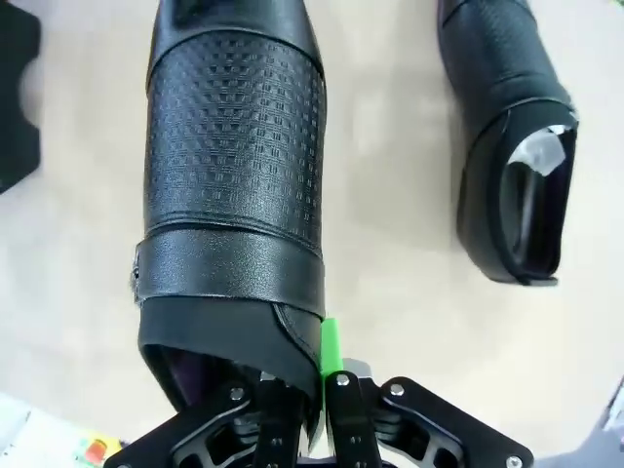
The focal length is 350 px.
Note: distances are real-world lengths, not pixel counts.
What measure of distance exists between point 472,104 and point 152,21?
10.33 inches

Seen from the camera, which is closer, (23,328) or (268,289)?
(268,289)

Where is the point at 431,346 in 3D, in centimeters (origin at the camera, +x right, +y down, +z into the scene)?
(11.6, 10.2, 31.9)

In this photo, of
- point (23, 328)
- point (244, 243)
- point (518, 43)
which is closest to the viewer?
point (244, 243)

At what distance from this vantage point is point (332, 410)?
9.1cm

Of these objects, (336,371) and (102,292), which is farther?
(102,292)

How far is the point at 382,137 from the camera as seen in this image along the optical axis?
264 mm

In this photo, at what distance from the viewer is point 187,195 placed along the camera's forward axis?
0.099m

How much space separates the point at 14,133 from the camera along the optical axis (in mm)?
242

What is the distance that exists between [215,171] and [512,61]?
0.196m

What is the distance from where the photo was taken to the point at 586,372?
325mm

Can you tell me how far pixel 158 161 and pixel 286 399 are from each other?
83mm

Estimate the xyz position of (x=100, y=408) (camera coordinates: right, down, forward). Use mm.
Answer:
(-284, 226, 383)

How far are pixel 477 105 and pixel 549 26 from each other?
0.484ft

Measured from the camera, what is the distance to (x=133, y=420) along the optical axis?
15.08 inches

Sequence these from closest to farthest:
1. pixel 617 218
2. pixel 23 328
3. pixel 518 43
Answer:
pixel 518 43 < pixel 617 218 < pixel 23 328

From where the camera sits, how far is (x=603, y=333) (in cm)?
30.7

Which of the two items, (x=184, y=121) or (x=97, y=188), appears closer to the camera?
(x=184, y=121)

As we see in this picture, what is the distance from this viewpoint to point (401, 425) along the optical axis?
3.60 inches

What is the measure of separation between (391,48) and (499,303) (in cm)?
24.6

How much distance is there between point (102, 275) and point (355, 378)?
0.311 m

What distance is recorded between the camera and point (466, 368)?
1.067ft

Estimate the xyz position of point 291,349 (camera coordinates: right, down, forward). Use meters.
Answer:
(-0.006, 0.032, 0.101)
